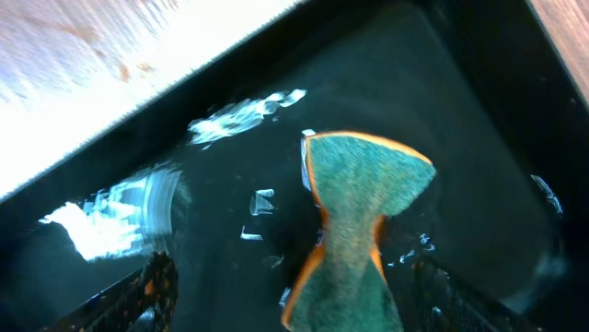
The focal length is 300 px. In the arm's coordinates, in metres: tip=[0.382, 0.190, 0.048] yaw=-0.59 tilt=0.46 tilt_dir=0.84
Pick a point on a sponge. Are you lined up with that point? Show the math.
Sponge: pixel (371, 174)
Spot straight below the gripper: (284, 232)
Offset right in the picture ≈ 0.035 m
Offset up in the picture ≈ 0.031 m
Picture right, in the arm's axes = (cos(yaw), sin(yaw)) = (cos(-0.59), sin(-0.59)) = (0.831, -0.556)
Picture up, in the arm's axes = (-sin(yaw), cos(yaw)) = (0.556, 0.831)
Move = offset right × picture right + offset up × picture up = 0.035 × (0.831, -0.556) + 0.031 × (0.556, 0.831) = (0.046, 0.006) m
Target = tip + move = (0.382, 0.190) + (0.046, 0.006) = (0.428, 0.196) m
Distance to move = √(0.046² + 0.006²) = 0.046 m
Lined up (within 0.02 m)? 0.046 ≥ 0.02, so no
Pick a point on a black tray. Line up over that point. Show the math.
Black tray: pixel (434, 74)
Spot straight below the gripper: (284, 232)
Offset right in the picture ≈ 0.078 m
Offset up in the picture ≈ 0.083 m
Picture right, in the arm's axes = (cos(yaw), sin(yaw)) = (cos(-0.59), sin(-0.59)) = (0.831, -0.556)
Picture up, in the arm's axes = (-sin(yaw), cos(yaw)) = (0.556, 0.831)
Move = offset right × picture right + offset up × picture up = 0.078 × (0.831, -0.556) + 0.083 × (0.556, 0.831) = (0.111, 0.026) m
Target = tip + move = (0.382, 0.190) + (0.111, 0.026) = (0.493, 0.216) m
Distance to move = √(0.111² + 0.026²) = 0.114 m
Lined up before the move (within 0.02 m)? 0.114 ≥ 0.02, so no
